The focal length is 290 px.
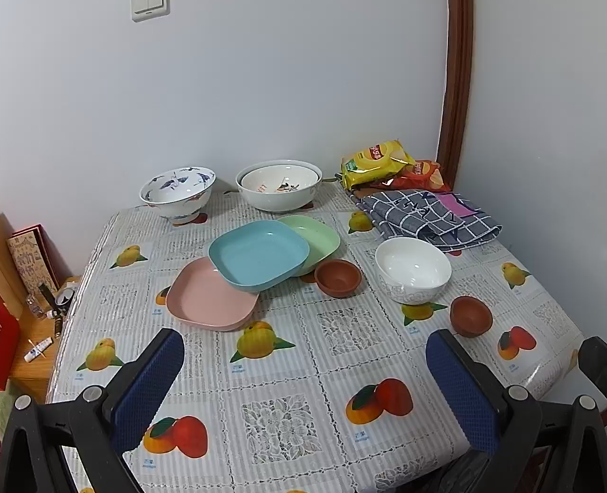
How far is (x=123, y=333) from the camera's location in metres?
0.37

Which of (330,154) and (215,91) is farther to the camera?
(330,154)

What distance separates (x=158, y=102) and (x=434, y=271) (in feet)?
2.25

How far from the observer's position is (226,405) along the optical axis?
0.30m

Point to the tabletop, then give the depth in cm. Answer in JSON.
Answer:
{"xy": [282, 435], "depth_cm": 27.2}

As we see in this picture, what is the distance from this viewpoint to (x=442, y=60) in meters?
0.65

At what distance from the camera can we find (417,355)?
35.1 centimetres

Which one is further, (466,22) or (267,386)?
(466,22)

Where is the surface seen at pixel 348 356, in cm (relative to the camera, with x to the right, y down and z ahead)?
(5.8, 14.3, 35.6)

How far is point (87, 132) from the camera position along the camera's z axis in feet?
1.78

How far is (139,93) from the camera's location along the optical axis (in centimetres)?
53.8

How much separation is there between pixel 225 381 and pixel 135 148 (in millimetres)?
596

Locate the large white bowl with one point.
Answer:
(279, 185)

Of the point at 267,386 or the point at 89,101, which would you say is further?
the point at 89,101

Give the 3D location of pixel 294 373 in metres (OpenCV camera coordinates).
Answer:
(-0.011, 0.158, 0.338)

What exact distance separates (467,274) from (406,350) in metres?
0.22

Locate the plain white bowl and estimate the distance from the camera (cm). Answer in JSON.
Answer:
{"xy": [413, 269], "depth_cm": 46.2}

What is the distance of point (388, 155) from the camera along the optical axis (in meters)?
0.66

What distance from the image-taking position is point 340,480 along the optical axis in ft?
0.75

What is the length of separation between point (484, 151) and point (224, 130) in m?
0.70
